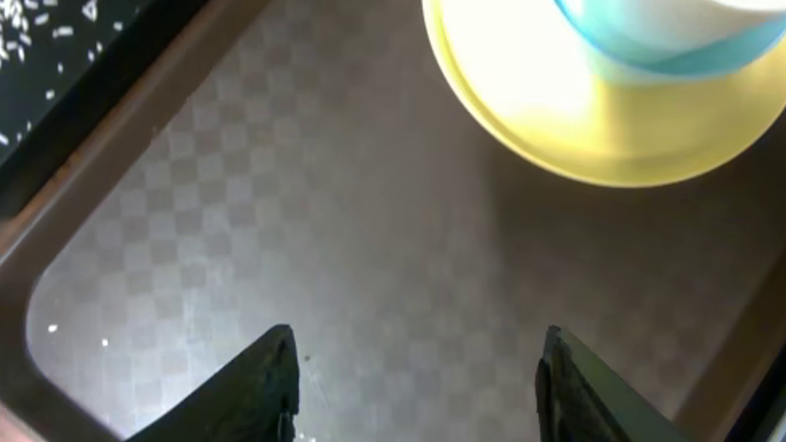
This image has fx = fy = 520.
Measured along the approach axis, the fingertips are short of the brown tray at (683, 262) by 14 cm.
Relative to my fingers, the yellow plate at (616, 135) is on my right.
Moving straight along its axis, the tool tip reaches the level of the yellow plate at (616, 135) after 16 cm.
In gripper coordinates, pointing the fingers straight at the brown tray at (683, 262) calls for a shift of 13 cm to the right and 7 cm down.
